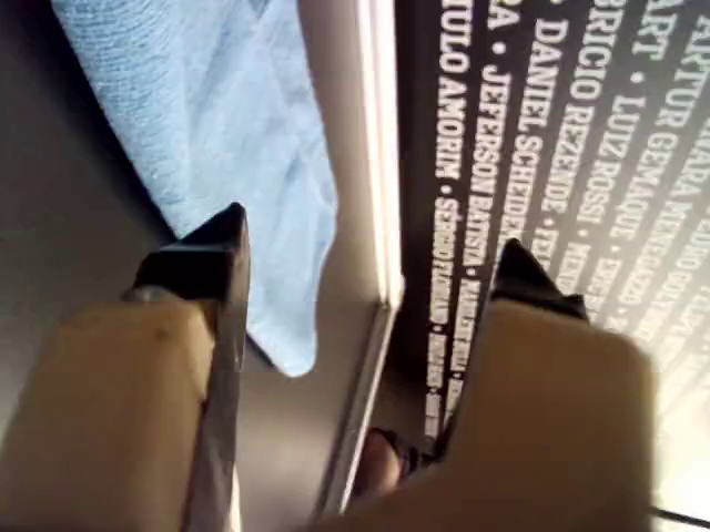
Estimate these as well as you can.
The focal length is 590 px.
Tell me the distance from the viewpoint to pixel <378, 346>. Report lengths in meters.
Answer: It's 0.800 meters away.
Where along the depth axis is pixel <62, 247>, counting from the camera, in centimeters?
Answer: Roughly 19.0 centimeters.
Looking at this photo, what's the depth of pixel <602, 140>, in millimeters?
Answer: The depth is 622 millimeters.
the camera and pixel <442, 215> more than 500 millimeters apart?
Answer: Yes.
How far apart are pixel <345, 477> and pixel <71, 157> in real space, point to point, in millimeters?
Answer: About 584 millimeters.
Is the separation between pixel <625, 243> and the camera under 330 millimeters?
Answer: No.
